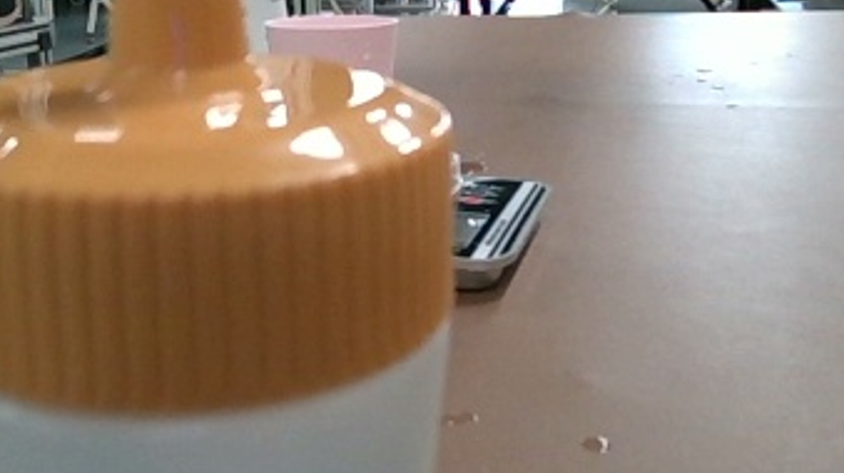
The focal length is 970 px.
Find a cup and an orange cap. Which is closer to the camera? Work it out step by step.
Cup: pixel (359, 41), depth ≈ 51.6 cm
Orange cap: pixel (178, 222), depth ≈ 7.6 cm
Comparison: 7.6 < 51.6
Closer to the camera: orange cap
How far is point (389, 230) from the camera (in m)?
0.083
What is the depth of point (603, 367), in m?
0.383
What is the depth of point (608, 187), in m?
0.628
